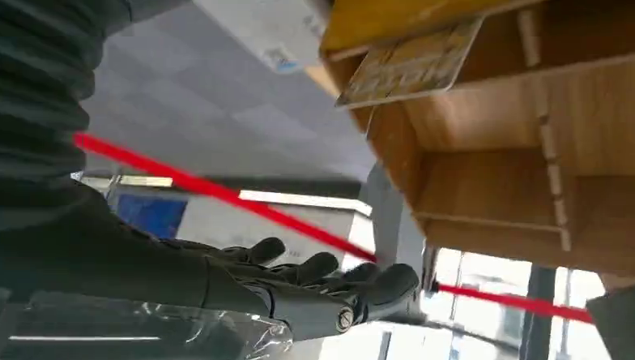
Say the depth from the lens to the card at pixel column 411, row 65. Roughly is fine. 14 centimeters
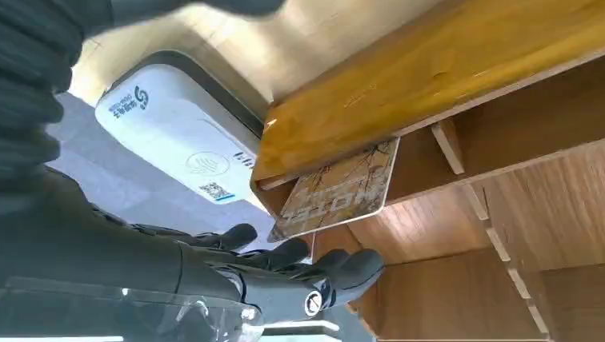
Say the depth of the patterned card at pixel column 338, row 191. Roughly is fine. 13 centimeters
